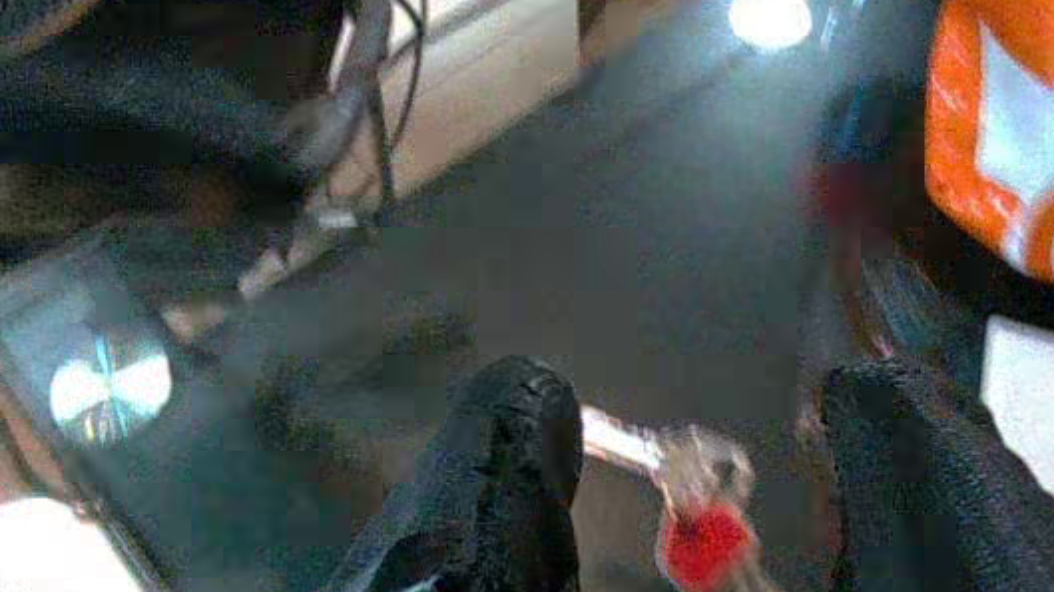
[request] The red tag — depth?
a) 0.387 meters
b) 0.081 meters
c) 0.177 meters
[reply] c)
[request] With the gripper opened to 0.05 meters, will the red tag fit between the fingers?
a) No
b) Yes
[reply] b)
